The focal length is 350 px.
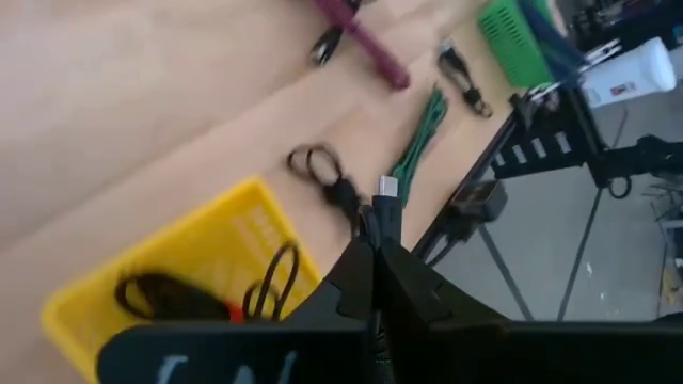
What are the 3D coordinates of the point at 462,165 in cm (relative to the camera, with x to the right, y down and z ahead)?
(15.0, -3.8, 43.9)

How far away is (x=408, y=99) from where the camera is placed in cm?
38.8

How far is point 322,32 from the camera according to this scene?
0.324 meters

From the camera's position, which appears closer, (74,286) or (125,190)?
(74,286)

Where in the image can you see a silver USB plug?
(385, 189)

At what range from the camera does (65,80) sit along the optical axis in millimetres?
199

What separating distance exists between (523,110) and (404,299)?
566 millimetres

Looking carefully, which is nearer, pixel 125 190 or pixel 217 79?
pixel 125 190

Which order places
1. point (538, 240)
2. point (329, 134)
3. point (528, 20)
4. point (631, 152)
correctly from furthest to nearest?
1. point (538, 240)
2. point (631, 152)
3. point (528, 20)
4. point (329, 134)

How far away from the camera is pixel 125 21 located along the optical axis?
222 mm

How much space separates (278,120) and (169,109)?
0.082 meters

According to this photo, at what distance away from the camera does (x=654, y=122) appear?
3.112 m

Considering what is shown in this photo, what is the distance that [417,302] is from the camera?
66 mm

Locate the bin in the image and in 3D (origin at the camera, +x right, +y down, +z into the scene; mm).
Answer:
(203,256), at (-93, 40, 228)

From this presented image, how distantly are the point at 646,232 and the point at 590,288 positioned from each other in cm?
160.0

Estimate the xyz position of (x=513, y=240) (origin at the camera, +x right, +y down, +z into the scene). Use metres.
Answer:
(0.939, 0.249, 1.904)

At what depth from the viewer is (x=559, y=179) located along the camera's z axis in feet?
7.911

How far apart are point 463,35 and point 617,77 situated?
320.6 centimetres

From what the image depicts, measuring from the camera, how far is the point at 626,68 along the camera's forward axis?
274.4 centimetres
